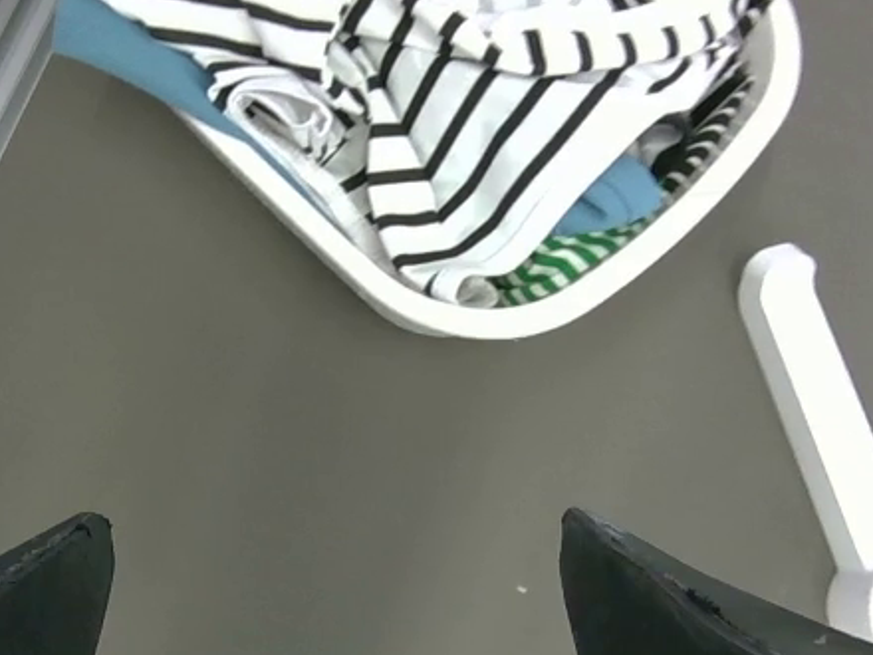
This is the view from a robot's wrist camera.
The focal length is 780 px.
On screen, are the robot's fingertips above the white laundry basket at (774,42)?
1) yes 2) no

2

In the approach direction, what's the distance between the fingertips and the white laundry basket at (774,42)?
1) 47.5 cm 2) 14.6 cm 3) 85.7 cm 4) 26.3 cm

4

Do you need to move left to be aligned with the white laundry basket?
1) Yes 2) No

2

